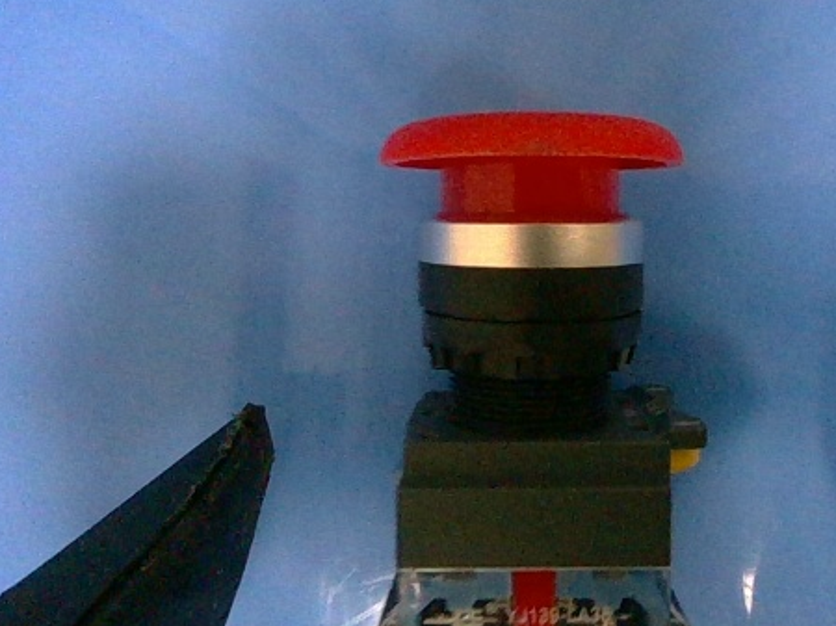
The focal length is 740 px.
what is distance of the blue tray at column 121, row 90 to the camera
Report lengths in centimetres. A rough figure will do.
12 centimeters
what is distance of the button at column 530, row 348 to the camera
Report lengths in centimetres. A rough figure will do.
9 centimeters
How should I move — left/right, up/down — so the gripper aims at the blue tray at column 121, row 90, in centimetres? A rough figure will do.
7 centimeters left, 3 centimeters up
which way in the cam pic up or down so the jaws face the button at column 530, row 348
up
